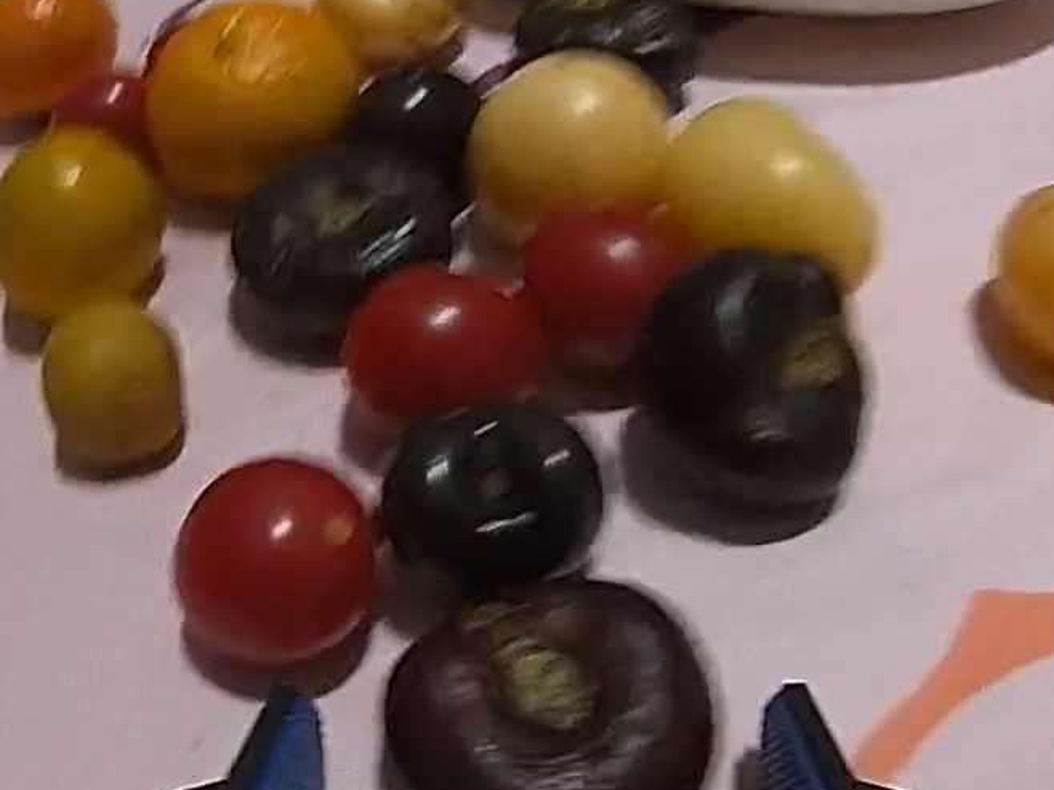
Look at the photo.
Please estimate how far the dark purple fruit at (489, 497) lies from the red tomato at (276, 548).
1.1 in
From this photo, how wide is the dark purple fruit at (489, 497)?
1.2 in
